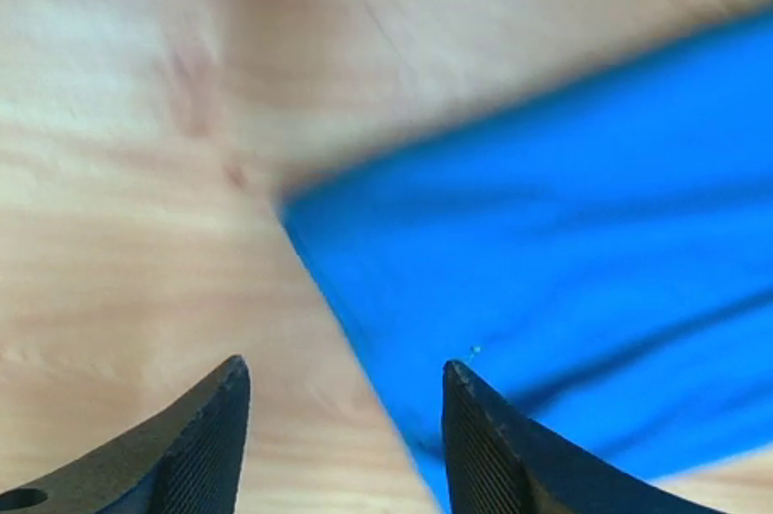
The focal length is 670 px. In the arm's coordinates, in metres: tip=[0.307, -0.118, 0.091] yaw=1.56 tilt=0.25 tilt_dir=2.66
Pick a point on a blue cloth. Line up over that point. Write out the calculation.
Blue cloth: at (646, 247)
Where the gripper would land: (316, 197)
Gap right in the picture ≈ 0.120 m
Gap up in the picture ≈ -0.028 m
Picture right, in the arm's axes = (cos(yaw), sin(yaw)) = (cos(1.56), sin(1.56)) = (0.011, 1.000)
Picture up, in the arm's axes = (-sin(yaw), cos(yaw)) = (-1.000, 0.011)
Move = gap right · picture right + gap up · picture up = 0.120 · (0.011, 1.000) + (-0.028) · (-1.000, 0.011) = (0.029, 0.120) m
New position = tip + move = (0.307, -0.118) + (0.029, 0.120) = (0.336, 0.002) m
Length of the move = √(0.029² + 0.120²) = 0.123 m
Already lined up (within 0.02 m)? 0.123 ≥ 0.02, so no
